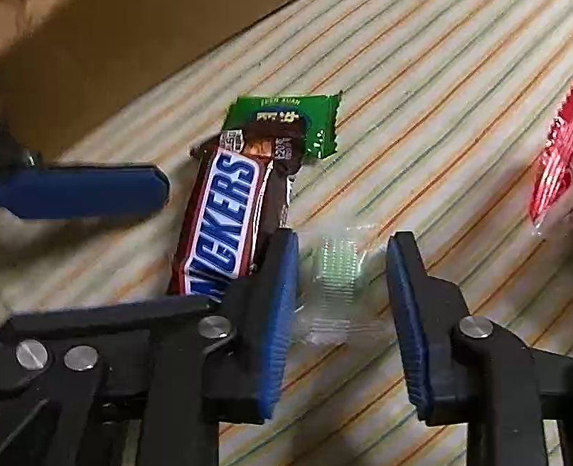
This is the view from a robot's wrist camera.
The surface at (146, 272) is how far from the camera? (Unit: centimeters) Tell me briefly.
I'd estimate 14.5 cm.
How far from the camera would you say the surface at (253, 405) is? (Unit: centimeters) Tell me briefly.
7.4 cm or so.
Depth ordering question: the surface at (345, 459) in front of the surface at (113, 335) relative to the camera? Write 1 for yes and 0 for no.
0
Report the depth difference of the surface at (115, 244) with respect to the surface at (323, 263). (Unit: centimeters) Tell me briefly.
Just about 2.3 cm.
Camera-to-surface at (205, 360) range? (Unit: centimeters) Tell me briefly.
About 7.7 cm.
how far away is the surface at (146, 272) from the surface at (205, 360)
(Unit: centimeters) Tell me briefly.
Around 7.6 cm.
